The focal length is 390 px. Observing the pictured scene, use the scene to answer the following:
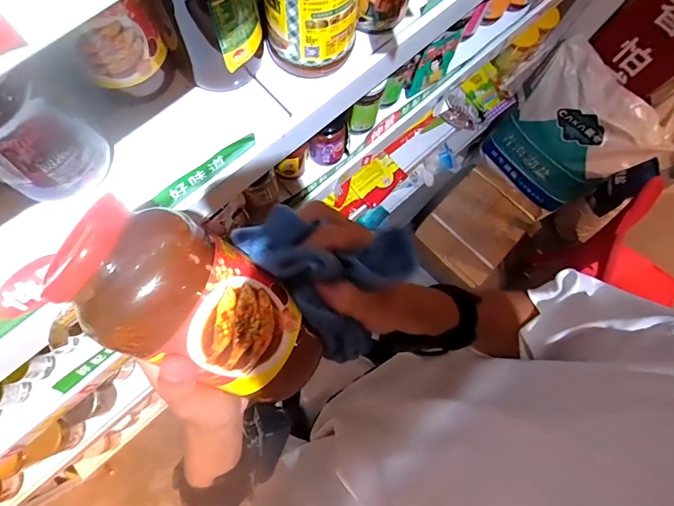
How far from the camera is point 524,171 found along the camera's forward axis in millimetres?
1352

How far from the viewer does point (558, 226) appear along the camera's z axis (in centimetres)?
145.9

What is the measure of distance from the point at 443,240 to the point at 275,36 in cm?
105.1

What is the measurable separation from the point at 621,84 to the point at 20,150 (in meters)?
1.33

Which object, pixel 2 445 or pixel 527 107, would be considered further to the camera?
pixel 527 107

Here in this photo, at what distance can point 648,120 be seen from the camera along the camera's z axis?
3.547ft

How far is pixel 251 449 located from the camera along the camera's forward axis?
33.1 centimetres

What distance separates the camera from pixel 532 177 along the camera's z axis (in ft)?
4.40

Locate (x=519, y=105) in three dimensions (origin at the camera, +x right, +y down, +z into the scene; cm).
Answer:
(58.7, -47.8, 131.9)

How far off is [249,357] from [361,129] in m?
0.47

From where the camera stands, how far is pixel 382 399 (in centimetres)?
44.3

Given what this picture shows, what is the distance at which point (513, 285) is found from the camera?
1470mm

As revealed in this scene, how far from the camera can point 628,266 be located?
1.25m

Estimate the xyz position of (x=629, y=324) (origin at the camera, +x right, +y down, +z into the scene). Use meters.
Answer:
(0.218, 0.053, 0.310)

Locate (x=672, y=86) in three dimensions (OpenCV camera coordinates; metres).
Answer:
(0.909, -0.452, 1.134)

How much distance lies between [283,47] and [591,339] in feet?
1.18

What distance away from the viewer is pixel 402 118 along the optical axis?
65.8cm

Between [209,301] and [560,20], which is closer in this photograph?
[209,301]

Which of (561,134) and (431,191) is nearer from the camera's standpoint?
(561,134)

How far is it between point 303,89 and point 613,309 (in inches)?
14.33

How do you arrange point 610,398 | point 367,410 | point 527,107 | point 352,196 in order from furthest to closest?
point 527,107 > point 352,196 > point 367,410 > point 610,398

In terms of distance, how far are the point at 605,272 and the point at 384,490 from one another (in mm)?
1326

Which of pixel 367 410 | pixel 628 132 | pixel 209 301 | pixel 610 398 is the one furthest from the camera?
pixel 628 132
